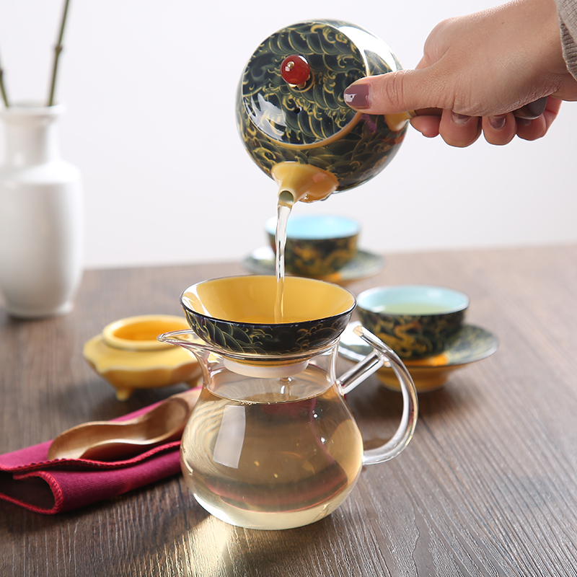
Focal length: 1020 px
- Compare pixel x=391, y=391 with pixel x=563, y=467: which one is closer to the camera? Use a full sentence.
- Of the two, pixel x=391, y=391 and pixel x=563, y=467, the one nearest the camera is pixel x=563, y=467.
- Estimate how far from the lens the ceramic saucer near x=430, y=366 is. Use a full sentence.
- Seen from the camera, the ceramic saucer near x=430, y=366 lies at a depth of 23.3 in.
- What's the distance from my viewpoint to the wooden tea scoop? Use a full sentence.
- The wooden tea scoop is at a depth of 21.2 in.
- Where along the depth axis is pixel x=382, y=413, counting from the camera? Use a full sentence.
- In camera coordinates, pixel x=382, y=413 has a depth of 23.0 in.
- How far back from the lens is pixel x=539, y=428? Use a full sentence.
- In this image, the depth of pixel x=539, y=428 is roughly 22.2 in.
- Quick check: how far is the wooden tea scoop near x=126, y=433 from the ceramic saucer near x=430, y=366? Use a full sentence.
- Taking depth into account, the wooden tea scoop near x=126, y=433 and the ceramic saucer near x=430, y=366 are 7.0 in apart.
